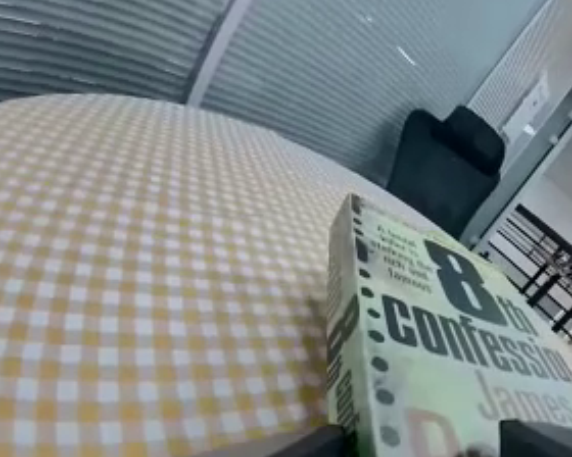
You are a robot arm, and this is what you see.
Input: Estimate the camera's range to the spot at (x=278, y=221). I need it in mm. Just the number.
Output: 370
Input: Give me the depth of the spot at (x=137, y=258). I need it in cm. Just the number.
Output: 23.3
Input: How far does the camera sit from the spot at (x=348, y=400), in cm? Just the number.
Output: 9.6
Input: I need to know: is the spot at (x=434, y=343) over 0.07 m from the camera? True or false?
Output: True
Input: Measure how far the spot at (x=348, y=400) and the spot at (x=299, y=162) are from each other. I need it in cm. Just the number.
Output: 55.1
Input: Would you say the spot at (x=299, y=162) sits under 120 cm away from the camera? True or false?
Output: True
